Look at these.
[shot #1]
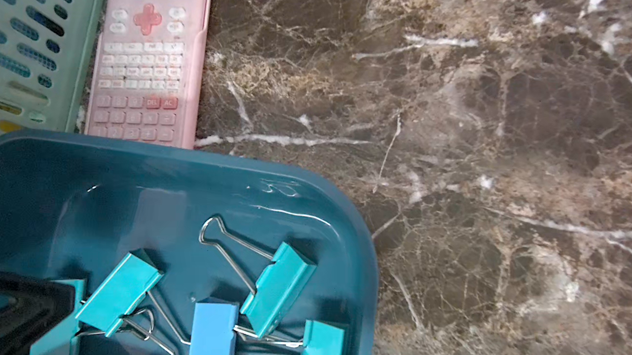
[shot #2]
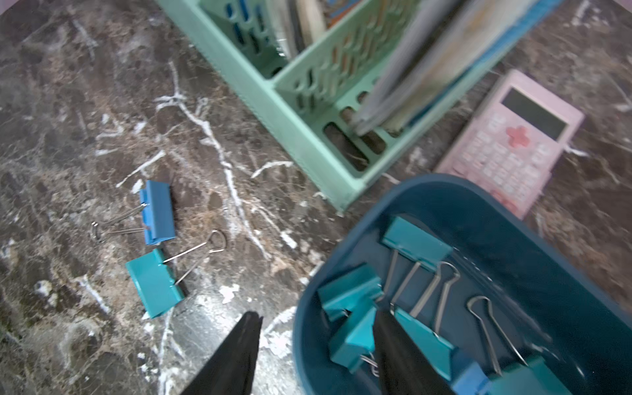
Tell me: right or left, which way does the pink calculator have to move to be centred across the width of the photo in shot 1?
right
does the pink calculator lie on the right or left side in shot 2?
right
